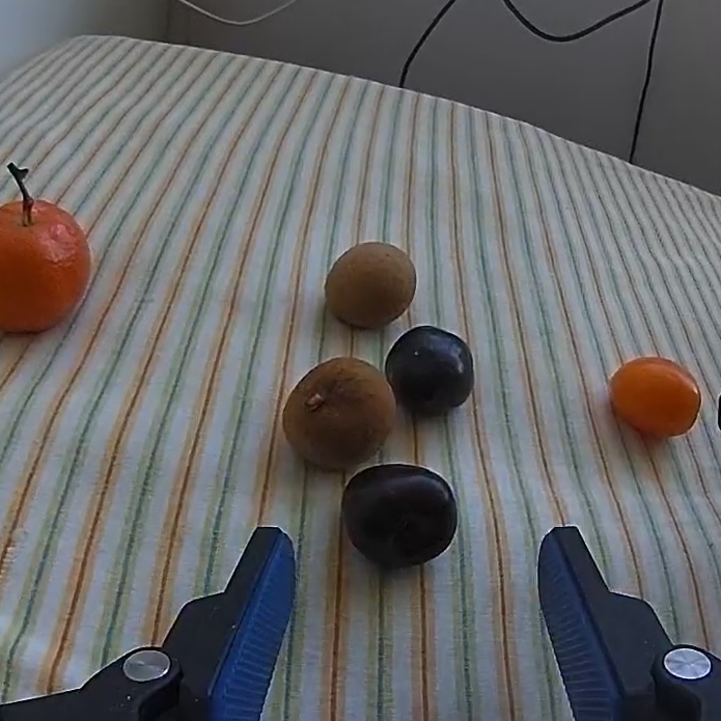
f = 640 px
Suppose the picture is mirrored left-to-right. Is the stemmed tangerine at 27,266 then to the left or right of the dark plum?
Right.
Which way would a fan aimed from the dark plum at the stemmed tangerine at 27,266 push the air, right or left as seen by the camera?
Left.
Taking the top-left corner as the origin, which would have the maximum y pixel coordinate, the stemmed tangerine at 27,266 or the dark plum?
The dark plum.
